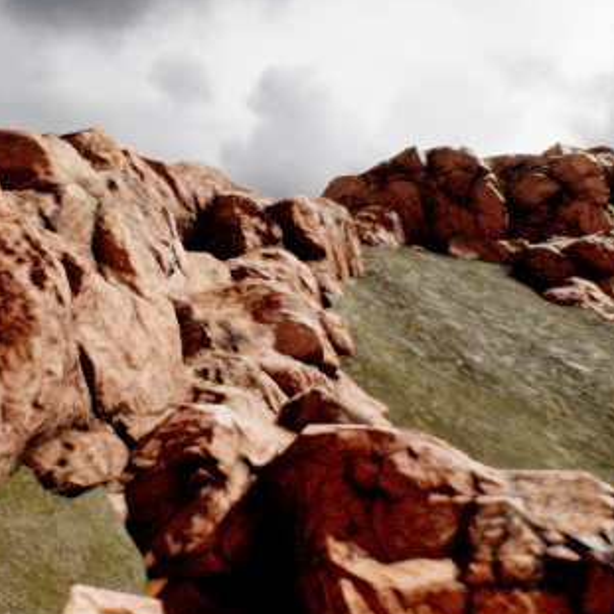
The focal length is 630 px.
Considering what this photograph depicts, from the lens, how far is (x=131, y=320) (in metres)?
18.4

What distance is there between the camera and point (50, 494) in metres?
12.2

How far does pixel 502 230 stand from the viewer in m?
63.5

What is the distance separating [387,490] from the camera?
42.6 ft

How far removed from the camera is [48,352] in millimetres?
13000

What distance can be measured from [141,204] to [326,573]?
60.7 ft

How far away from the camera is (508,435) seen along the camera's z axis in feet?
105

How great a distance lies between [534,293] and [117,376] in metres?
46.2

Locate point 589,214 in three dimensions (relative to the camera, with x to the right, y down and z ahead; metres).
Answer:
(29.18, -10.03, 69.96)

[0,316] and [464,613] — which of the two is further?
[0,316]

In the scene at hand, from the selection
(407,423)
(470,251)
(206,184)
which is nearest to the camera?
(407,423)

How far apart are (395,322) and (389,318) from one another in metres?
0.47

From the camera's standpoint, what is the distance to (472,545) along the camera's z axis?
12.4 m

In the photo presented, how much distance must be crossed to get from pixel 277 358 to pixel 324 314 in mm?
9072

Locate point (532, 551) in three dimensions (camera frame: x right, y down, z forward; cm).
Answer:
(394, 434, 1230)

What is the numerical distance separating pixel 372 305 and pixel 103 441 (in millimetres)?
28932

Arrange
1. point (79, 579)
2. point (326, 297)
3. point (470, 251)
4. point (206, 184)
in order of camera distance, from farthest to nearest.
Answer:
point (470, 251)
point (206, 184)
point (326, 297)
point (79, 579)

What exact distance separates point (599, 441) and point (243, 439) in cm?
2506

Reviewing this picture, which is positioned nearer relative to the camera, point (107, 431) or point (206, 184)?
point (107, 431)

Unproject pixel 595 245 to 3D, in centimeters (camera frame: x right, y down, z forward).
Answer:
(2546, -575, 6010)

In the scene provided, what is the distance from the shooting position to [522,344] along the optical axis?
143 feet

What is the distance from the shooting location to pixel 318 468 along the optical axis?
13.2 meters

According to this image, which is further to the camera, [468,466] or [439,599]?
[468,466]
